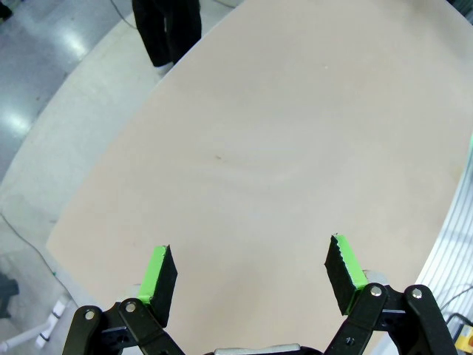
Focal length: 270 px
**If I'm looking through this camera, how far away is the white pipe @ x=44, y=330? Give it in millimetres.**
About 1214mm from the camera.

